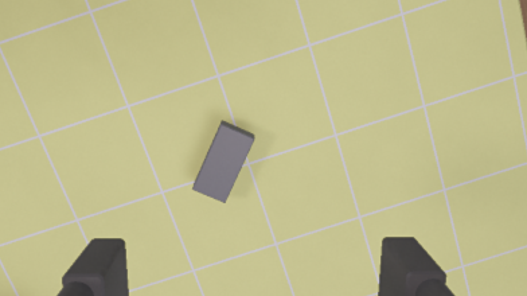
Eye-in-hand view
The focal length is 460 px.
* **required lateral move for the block @ (223, 162):** left
* **pixel (31, 74) offset from gripper (L/R) (millimetres):** left: 110
* **Image up/down needed from the gripper axis for pixel (31, 74):** up
* **jaws-to-pixel (299, 43) translation (millimetres):** right: 25, up: 61, forward: 129
* **lateral correction for pixel (488, 199):** right
* **pixel (488, 199) approach-axis distance ahead of gripper (millimetres):** 131
